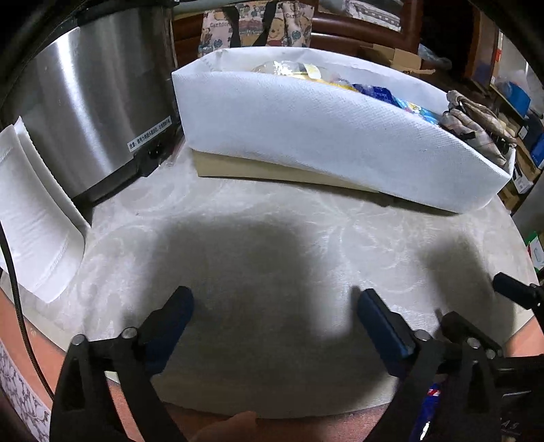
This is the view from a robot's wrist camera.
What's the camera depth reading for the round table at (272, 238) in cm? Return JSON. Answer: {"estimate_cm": 14.1}
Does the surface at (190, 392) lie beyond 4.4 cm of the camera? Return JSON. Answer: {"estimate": true}
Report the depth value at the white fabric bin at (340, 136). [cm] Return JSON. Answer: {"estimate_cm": 10.6}
